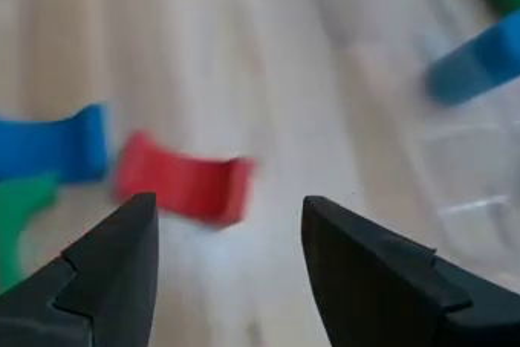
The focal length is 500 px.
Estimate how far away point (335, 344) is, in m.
0.089
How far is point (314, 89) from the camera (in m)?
0.284
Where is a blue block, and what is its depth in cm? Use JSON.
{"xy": [16, 149], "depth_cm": 23.2}
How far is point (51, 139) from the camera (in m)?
0.241
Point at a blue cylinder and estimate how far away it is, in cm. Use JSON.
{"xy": [511, 49], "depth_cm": 23.7}
